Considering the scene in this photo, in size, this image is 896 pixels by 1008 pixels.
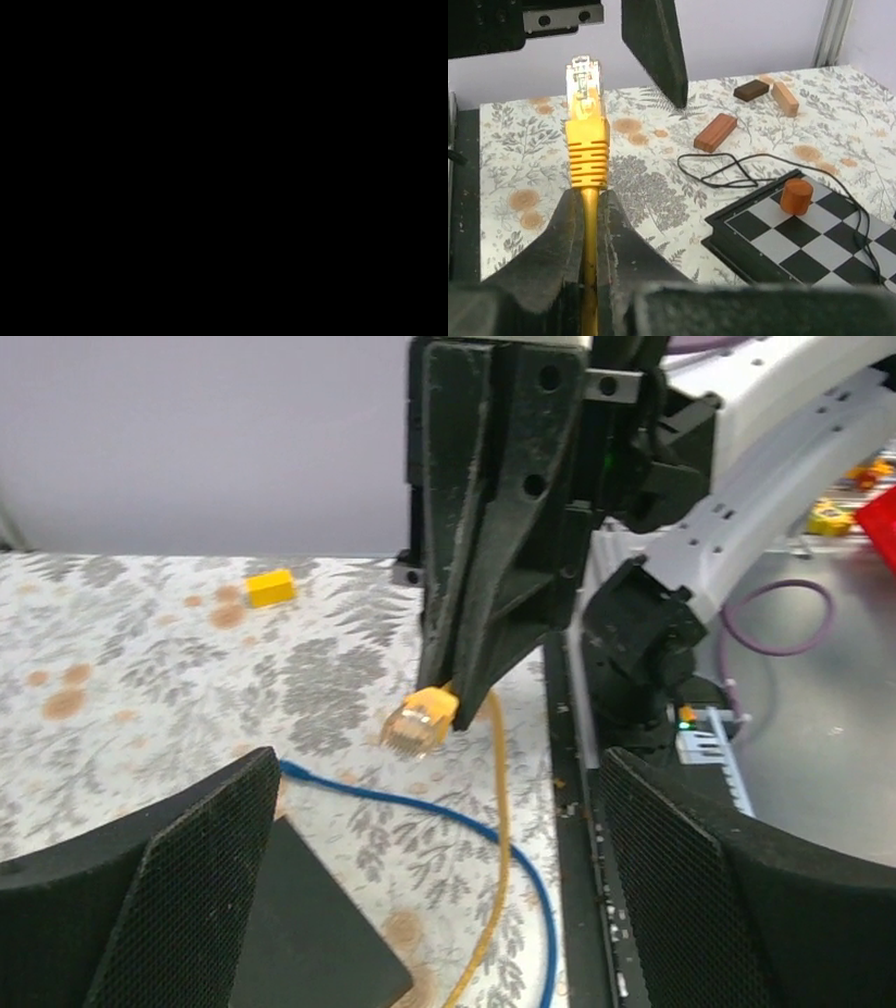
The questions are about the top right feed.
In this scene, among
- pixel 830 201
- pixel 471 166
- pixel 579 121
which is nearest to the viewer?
pixel 579 121

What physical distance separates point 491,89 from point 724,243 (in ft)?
1.68

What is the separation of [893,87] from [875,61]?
59mm

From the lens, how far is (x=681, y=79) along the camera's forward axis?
0.558 ft

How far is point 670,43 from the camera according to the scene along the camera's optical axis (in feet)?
0.56

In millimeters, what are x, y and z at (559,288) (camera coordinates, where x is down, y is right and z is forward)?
(18, -17, 71)

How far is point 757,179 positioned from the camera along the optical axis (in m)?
0.65

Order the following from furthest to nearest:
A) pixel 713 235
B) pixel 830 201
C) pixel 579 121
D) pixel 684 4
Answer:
1. pixel 684 4
2. pixel 830 201
3. pixel 713 235
4. pixel 579 121

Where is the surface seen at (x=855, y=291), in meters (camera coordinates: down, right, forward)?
(0.009, 0.013, 0.037)

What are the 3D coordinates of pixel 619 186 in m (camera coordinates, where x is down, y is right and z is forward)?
(0.024, -0.071, 0.616)

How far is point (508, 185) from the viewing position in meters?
0.60

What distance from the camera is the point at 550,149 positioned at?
66.7 cm

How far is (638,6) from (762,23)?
77.1 centimetres

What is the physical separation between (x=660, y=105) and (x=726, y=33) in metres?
0.22

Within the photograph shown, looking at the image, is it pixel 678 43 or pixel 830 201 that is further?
pixel 830 201

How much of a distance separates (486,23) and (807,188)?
0.42m

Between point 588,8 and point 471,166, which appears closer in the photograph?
point 588,8

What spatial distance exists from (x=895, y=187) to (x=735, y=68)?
398 mm

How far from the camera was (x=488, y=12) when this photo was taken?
0.20 m

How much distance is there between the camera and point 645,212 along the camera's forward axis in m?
0.58

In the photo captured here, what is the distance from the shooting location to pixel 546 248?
9.3 cm

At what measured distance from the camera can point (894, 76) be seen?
86.9 cm

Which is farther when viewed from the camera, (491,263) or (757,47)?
(757,47)
